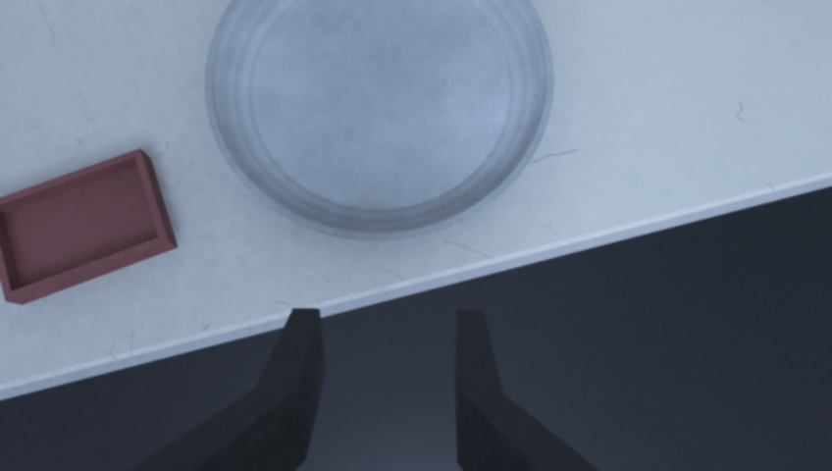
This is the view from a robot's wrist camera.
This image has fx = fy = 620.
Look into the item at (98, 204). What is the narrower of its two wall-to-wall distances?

1.5 inches

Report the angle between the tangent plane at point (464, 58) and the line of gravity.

90°

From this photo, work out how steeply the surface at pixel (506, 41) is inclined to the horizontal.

32°

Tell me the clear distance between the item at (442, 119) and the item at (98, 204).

1.3 inches

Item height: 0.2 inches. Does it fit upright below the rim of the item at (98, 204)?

yes

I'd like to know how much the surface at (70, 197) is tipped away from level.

0°

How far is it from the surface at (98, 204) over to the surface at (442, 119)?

6.1 inches

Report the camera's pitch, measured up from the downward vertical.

14°

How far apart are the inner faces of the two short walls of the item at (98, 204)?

2.4 inches

